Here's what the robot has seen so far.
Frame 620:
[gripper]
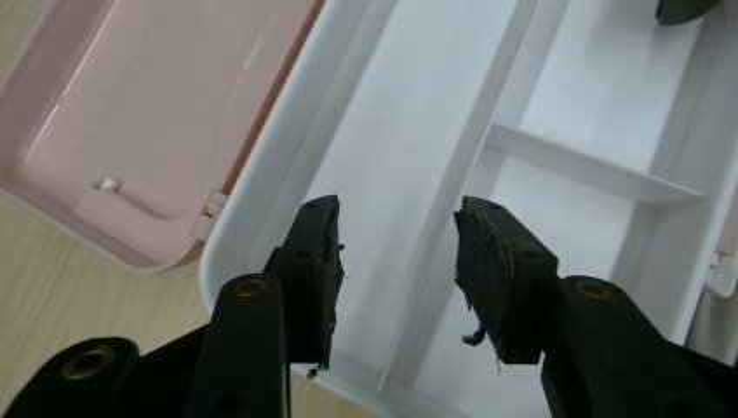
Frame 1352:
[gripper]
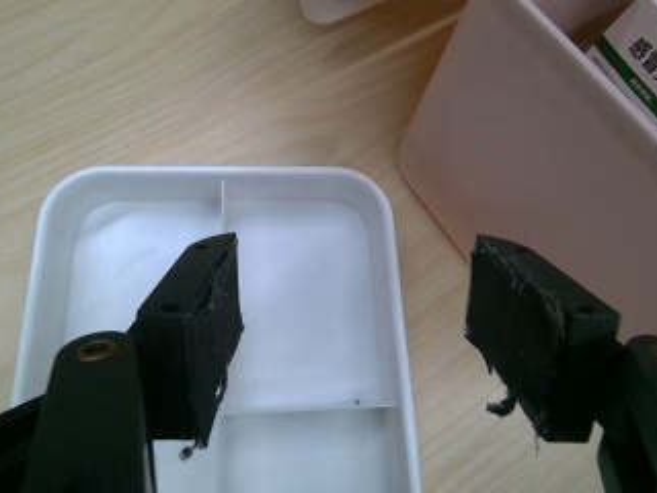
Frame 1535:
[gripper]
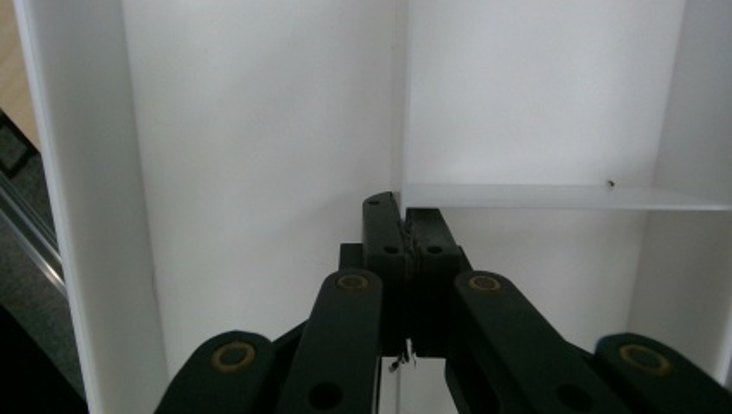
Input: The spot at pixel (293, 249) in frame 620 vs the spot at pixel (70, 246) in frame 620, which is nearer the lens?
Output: The spot at pixel (293, 249) in frame 620
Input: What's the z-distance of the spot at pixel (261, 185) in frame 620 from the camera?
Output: 167 mm
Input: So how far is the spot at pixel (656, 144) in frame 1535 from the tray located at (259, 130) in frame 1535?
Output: 180 mm
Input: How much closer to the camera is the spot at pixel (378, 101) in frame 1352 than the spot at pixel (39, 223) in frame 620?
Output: 42 mm
